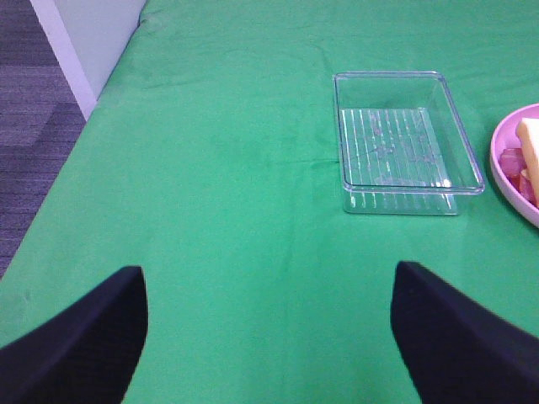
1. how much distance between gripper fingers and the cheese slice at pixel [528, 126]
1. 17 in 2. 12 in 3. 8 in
1
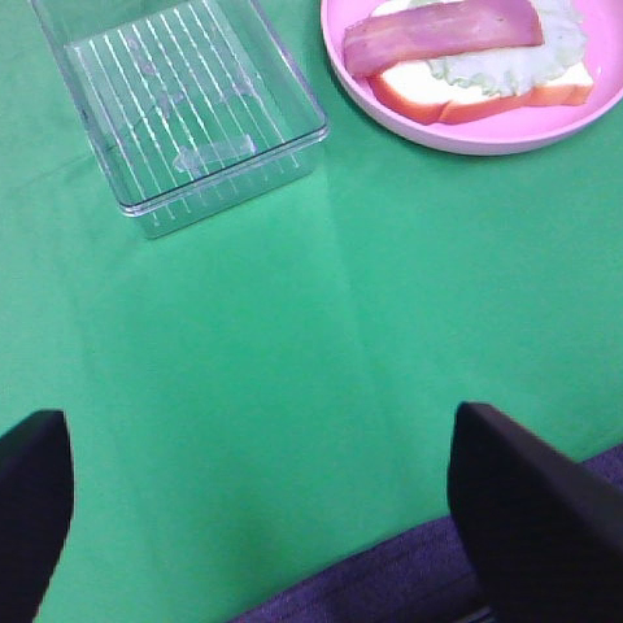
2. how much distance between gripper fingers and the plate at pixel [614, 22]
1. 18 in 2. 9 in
1
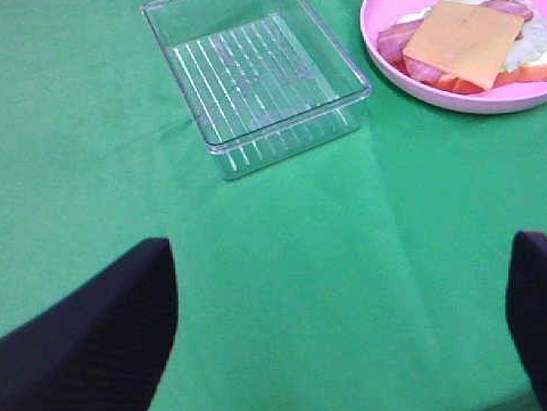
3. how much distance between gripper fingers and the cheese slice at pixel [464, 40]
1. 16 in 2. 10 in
1
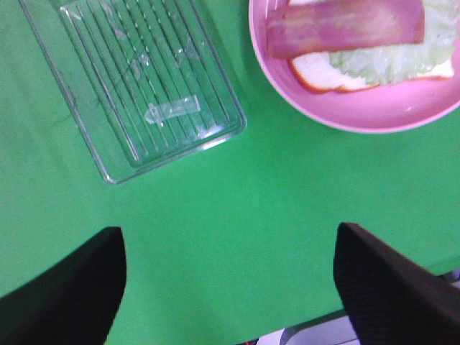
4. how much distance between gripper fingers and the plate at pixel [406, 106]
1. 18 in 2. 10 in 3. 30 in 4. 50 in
2
